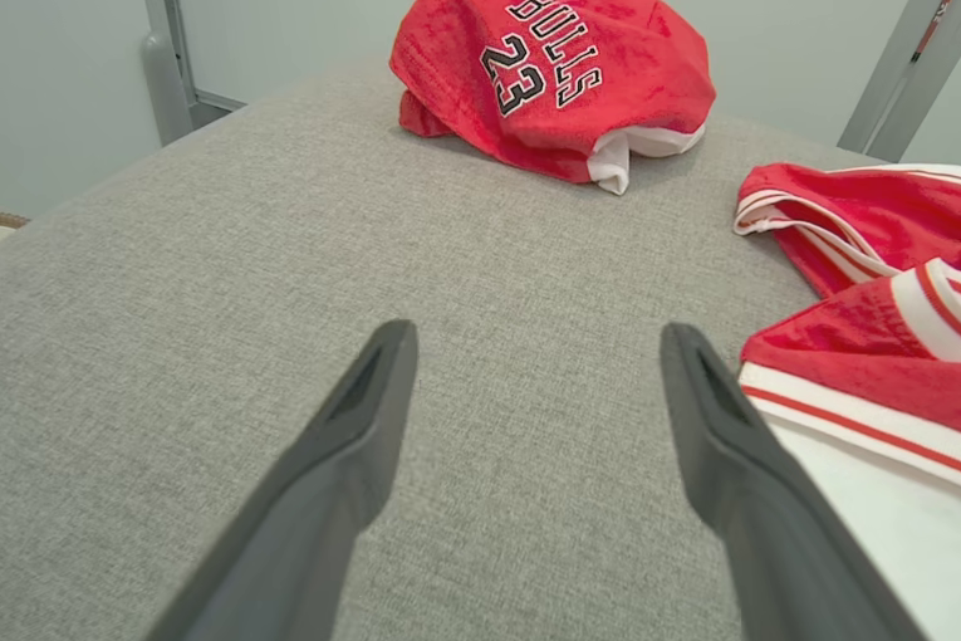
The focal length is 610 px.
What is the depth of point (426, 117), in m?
0.342
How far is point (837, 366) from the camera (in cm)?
21.4
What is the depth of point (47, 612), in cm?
16.4
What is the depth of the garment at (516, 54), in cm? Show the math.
Physical size ≈ 16.9 cm
Endpoints: (405, 18), (706, 117)
Apparent size = √((706 - 405)² + (117 - 18)²) = 317 px
Distance = focal length × physical size / apparent size = 610 × 16.9 / 317 = 32.5 cm
